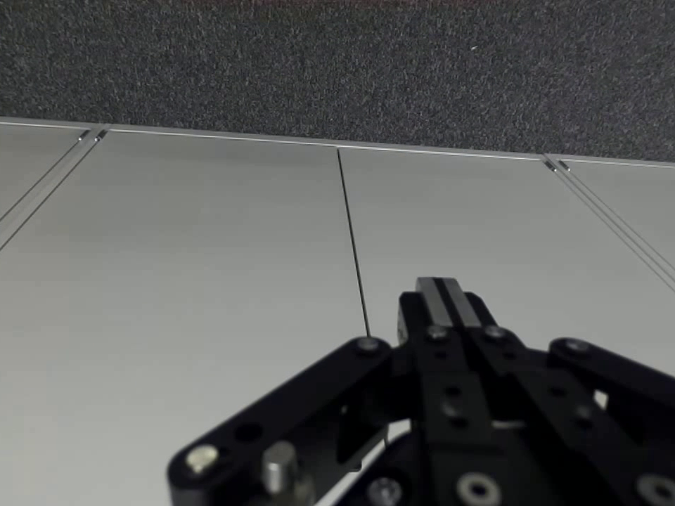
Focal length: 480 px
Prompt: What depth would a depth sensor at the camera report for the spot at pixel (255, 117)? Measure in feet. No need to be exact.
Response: 4 ft.

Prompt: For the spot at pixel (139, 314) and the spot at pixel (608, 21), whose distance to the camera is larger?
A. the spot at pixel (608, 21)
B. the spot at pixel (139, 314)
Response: A

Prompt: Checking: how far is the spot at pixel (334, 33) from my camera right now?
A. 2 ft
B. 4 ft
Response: B

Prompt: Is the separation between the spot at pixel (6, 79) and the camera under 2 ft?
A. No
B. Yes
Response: A

